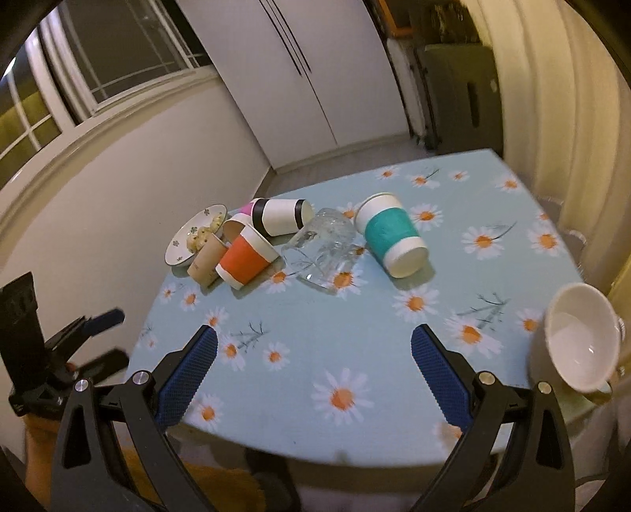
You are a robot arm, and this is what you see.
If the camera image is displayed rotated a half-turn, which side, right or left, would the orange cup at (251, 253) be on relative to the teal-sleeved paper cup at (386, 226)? right
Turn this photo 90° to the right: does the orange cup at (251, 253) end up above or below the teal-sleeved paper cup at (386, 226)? above
